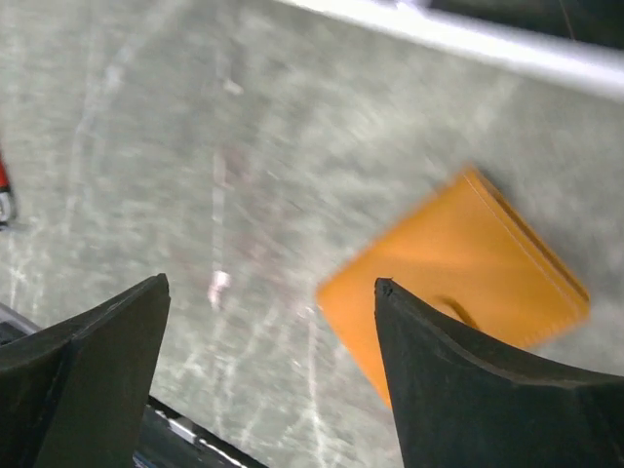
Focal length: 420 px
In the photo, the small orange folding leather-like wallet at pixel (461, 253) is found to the right of the gripper.
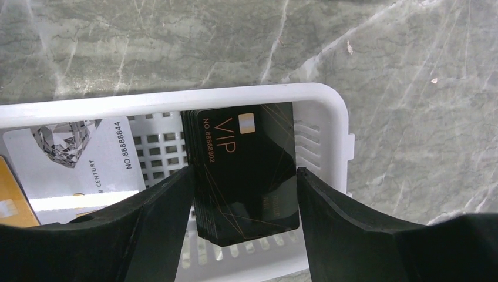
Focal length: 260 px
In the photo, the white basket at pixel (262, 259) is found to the right of the gripper.
